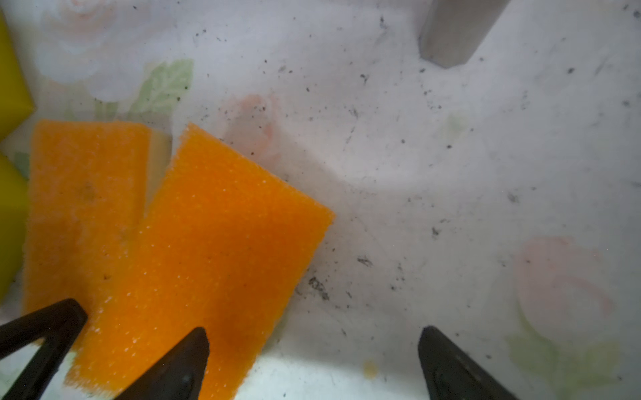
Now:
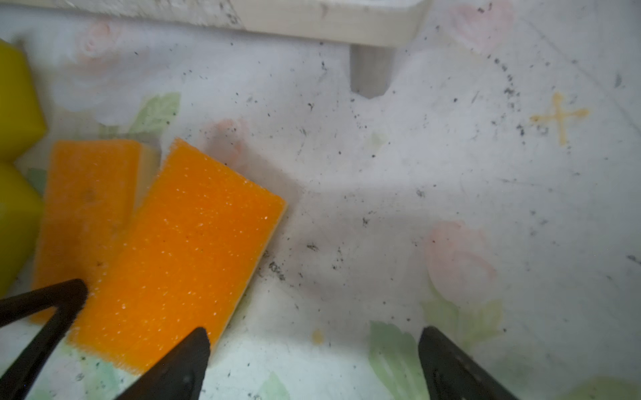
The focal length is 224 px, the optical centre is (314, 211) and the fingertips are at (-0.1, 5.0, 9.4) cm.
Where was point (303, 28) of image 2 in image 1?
out of view
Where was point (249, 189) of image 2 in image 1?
[287, 197]
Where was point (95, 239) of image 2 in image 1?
[99, 247]
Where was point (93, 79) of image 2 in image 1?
[84, 41]
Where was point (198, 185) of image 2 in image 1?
[223, 185]
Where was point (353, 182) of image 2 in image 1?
[421, 180]
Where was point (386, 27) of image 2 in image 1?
out of view
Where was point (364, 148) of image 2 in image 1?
[437, 136]
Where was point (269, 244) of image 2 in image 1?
[311, 261]
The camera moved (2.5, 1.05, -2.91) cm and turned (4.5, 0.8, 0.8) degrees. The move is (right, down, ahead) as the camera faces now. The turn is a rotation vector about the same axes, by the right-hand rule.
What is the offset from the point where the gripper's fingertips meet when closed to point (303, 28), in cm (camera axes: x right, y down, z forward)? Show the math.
Match in image 1: out of view, so can't triangulate
Estimated depth ≈ 9.0 cm
Right of the camera ≈ -0.4 cm
Down from the camera ≈ -6.9 cm
Offset = (right, down, depth) - fingertips = (-0.4, -6.9, 9.0) - (-0.1, 5.0, 9.4) = (-0.3, -11.9, -0.4) cm
Between the fingers? no
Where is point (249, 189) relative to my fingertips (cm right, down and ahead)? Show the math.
Match in image 1: (287, 197)
Lens distortion: small
With the camera's turn undone = (287, 197) rotated by (-4.5, -0.8, -0.8) degrees = (284, 215)
Shift in x = 284 - 249 = 35 px
Pixels from centre = 284 - 314 = -30 px
Depth = (focal length · move right - pixels from centre · move ahead) / shift = (224 · 2.5 - (-30) · (-2.91)) / 35 = (560 - 87.3) / 35 = 472.7 / 35 = 13.5 cm
Right of the camera = (x - centre x) · depth / focal length = (249 - 314) · 13.5 / 224 = -3.9 cm
Down from the camera = (y - centre y) · depth / focal length = (189 - 211) · 13.5 / 224 = -1.3 cm
Offset = (right, down, depth) - fingertips = (-3.9, -1.3, 13.5) - (-0.1, 5.0, 9.4) = (-3.8, -6.3, 4.1) cm
Between the fingers? no
